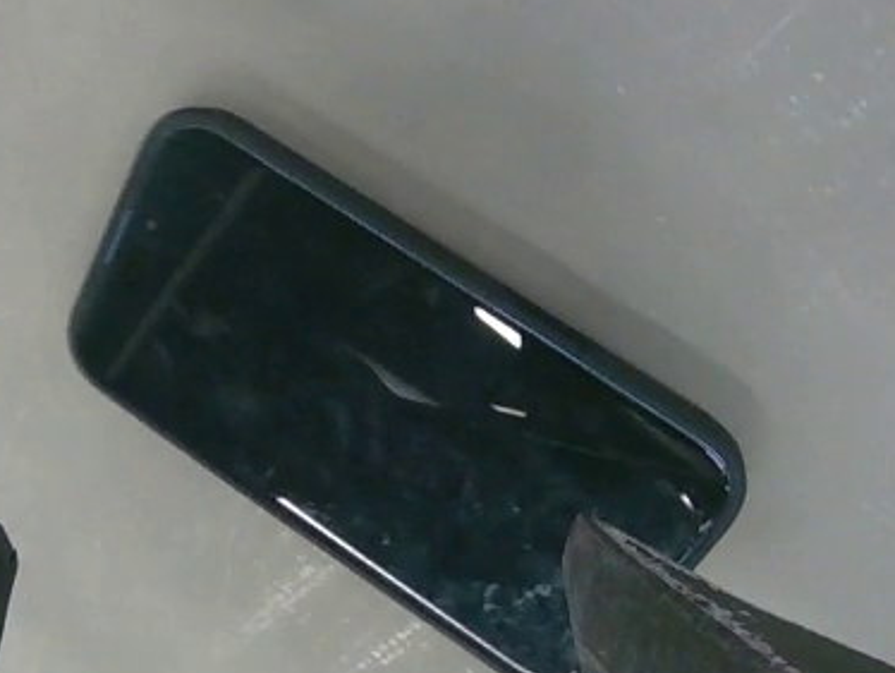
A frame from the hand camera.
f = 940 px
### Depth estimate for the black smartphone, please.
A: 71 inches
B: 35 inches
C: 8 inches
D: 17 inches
C

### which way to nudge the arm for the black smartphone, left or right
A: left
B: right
B

